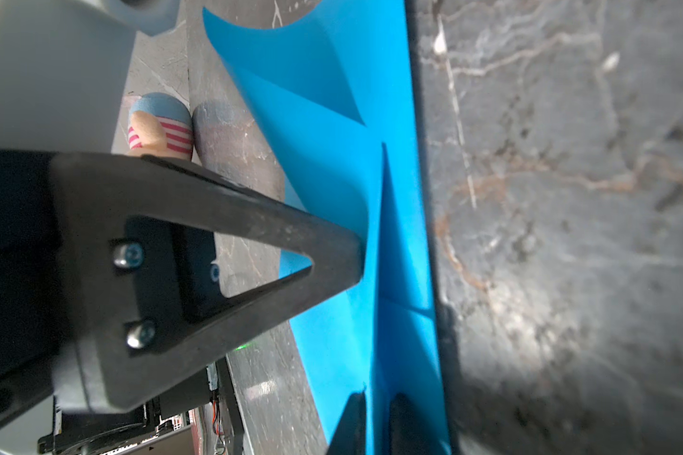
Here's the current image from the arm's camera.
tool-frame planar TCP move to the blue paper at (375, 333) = left 0 mm; up 18 mm
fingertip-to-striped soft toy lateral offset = left 259 mm
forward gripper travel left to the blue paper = 10 mm
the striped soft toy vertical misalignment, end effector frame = up 6 mm
